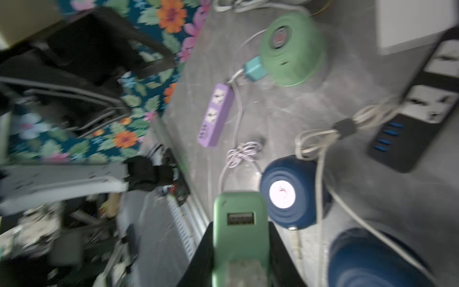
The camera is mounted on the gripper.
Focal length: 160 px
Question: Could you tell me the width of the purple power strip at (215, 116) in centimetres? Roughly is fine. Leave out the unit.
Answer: 6

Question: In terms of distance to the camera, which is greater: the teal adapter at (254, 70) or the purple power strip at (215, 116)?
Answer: purple power strip

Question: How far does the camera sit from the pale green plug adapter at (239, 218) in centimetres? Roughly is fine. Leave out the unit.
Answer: 8

